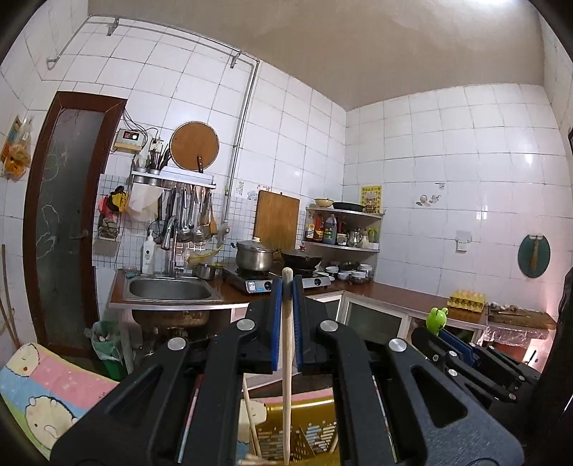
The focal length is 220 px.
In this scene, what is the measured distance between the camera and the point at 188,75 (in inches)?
50.47

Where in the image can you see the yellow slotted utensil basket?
[305,430]

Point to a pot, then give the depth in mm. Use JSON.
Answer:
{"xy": [256, 257], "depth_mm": 1331}

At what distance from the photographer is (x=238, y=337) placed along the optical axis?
0.07 metres

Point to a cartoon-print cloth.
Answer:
(46, 398)

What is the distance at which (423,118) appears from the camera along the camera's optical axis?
1.68 meters

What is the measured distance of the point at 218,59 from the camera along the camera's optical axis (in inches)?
55.18

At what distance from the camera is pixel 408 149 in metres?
1.82

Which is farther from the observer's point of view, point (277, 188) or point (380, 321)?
point (277, 188)

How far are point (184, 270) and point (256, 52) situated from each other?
6.351ft

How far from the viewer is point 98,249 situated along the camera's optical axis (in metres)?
1.03

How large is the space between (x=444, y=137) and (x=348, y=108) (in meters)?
1.29

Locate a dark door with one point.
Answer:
(64, 222)

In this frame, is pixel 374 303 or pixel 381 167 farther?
pixel 381 167

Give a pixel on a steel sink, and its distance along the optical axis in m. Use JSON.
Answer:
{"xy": [167, 290], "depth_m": 1.024}

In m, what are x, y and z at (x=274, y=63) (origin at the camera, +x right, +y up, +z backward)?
(-0.110, 1.584, -1.708)

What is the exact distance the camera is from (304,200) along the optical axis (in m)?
2.09

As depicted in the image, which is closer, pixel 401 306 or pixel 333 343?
pixel 333 343

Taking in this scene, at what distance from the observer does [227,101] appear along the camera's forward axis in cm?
152.1

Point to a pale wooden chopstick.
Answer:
(286, 365)

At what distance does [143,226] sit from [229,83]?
129.3cm

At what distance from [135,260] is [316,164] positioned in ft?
6.00

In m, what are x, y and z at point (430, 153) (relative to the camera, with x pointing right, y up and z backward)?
(1.330, 0.691, -1.641)
